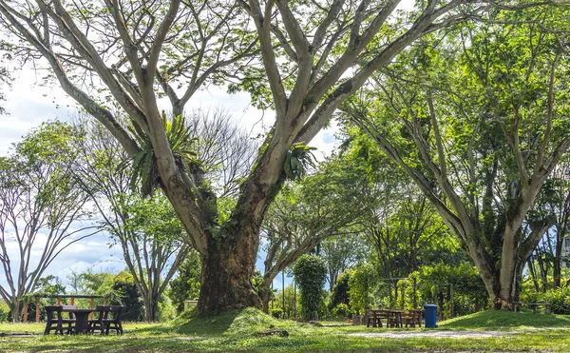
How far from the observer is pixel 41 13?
14875 millimetres

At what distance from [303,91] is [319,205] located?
39.8ft

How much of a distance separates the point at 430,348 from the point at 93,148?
20985mm

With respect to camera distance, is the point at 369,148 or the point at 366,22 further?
the point at 369,148

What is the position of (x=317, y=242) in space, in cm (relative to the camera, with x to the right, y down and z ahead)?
(147, 294, 2489)

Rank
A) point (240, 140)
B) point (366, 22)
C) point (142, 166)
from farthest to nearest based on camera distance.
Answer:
1. point (240, 140)
2. point (366, 22)
3. point (142, 166)

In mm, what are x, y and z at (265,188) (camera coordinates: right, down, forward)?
(-496, 315, 14156)

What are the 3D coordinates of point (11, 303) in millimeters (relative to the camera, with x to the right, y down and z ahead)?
(-13574, 6279, 27625)

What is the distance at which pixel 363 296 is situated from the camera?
31.4 meters

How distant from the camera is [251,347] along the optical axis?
8.02 metres

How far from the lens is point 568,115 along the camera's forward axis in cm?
2002

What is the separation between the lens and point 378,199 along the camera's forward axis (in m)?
26.0

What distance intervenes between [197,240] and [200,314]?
6.10 feet

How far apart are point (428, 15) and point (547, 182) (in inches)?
445

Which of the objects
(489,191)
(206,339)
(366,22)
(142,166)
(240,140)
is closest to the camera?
(206,339)

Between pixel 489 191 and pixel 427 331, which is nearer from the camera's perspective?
pixel 427 331

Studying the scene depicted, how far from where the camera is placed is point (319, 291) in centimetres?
2861

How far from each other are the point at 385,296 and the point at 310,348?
1101 inches

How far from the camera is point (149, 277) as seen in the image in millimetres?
26750

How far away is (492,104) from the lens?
62.1ft

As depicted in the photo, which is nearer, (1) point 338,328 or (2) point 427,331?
(2) point 427,331

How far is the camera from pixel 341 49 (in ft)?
60.7

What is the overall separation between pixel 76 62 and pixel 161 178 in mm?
5350
